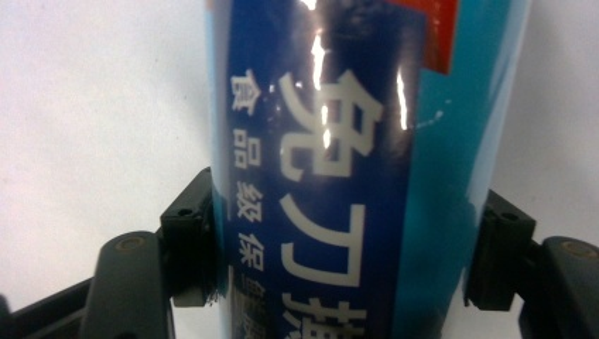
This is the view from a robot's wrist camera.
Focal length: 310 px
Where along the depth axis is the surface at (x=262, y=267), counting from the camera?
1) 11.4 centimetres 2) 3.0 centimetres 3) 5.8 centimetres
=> 3)
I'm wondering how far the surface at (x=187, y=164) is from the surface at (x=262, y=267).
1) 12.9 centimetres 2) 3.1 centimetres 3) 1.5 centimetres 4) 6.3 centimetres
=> 4)
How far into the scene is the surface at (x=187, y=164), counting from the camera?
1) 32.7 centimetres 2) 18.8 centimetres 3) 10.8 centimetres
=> 3)
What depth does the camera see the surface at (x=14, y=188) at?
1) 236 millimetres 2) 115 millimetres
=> 2)
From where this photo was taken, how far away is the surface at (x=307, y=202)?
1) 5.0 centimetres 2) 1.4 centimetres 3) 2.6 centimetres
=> 1)
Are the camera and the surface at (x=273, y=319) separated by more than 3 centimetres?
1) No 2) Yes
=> 2)
